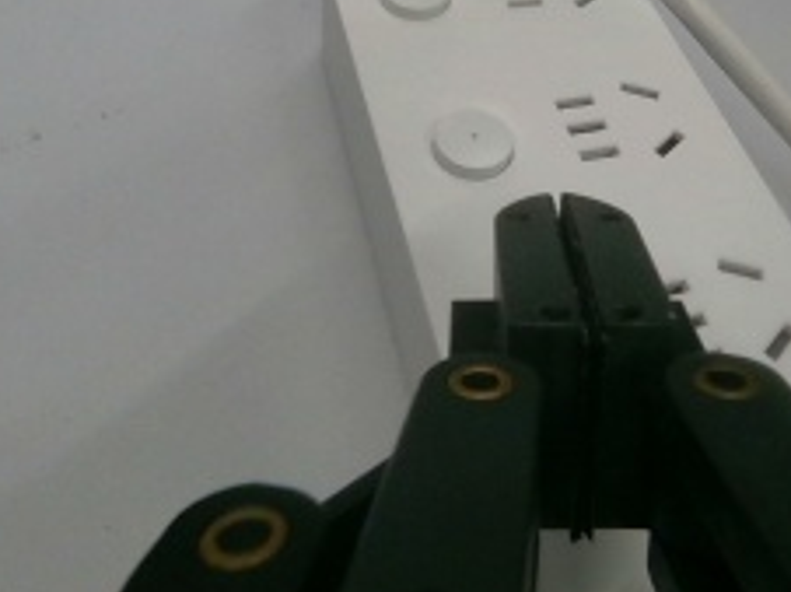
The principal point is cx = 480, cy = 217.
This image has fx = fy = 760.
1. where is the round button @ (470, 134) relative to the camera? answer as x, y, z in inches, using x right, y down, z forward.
-0.1, -0.6, 5.3
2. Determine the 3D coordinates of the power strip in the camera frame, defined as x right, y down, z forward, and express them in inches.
0.3, -1.0, 5.7
